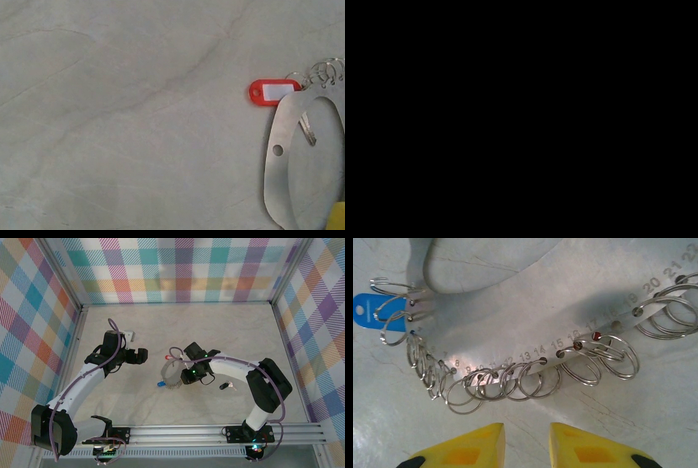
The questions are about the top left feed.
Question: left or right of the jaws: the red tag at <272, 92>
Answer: right

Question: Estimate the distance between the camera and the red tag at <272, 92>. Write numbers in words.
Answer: twenty-eight centimetres

